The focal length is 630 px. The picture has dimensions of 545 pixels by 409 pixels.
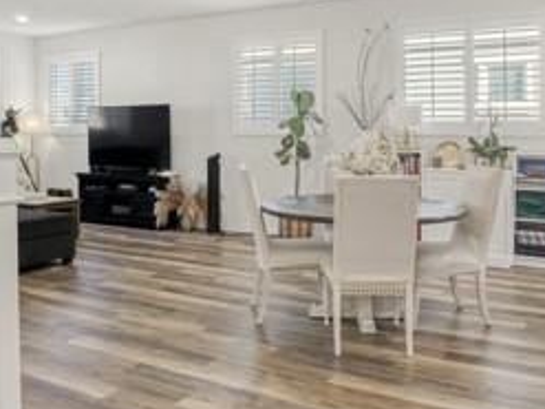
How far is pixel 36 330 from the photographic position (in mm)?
3839

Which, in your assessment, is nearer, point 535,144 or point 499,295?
point 499,295

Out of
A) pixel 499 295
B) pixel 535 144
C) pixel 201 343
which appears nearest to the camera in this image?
pixel 201 343

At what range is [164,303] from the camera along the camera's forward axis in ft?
14.5

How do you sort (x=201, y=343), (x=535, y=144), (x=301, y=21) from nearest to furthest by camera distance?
(x=201, y=343)
(x=535, y=144)
(x=301, y=21)

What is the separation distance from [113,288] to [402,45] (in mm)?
3563

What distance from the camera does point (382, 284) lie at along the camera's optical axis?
3429 millimetres

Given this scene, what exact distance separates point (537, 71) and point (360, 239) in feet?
10.5

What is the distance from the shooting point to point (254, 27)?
6.95 m

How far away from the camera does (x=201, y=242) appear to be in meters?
6.77

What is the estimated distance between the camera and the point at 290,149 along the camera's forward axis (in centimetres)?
646

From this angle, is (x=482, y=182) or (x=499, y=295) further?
(x=499, y=295)

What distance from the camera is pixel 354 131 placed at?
6460 mm

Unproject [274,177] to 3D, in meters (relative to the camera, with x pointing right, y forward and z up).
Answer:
(0.02, 7.03, 0.32)

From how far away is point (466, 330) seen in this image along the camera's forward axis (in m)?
3.84

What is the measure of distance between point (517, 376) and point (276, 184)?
4.20 m

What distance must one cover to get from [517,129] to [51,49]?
6.24m

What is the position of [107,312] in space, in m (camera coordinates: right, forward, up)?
(-1.08, 4.20, -0.69)

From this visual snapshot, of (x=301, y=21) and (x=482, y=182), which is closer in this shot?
(x=482, y=182)

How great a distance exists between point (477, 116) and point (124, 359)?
3999 mm

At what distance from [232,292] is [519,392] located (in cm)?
226

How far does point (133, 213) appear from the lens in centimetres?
774

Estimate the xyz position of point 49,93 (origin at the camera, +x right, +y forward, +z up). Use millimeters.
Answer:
(-3143, 8740, 1572)
